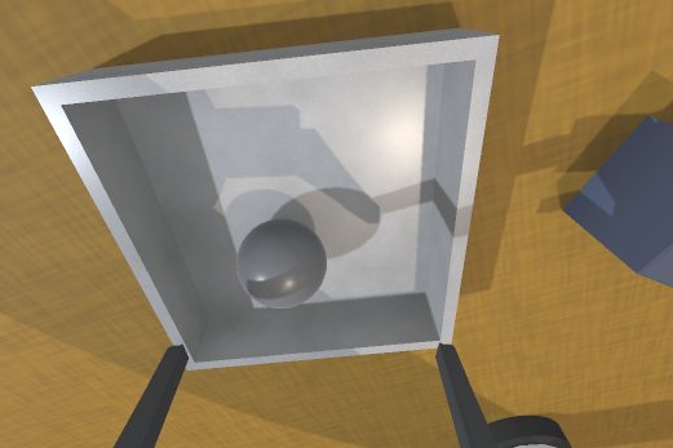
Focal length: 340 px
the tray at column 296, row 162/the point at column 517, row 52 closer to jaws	tray at column 296, row 162
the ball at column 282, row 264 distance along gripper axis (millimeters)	28
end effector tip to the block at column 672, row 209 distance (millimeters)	151
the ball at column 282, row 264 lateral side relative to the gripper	left
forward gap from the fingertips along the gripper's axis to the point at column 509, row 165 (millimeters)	74
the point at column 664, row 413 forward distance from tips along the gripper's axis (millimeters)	74
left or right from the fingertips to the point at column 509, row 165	right
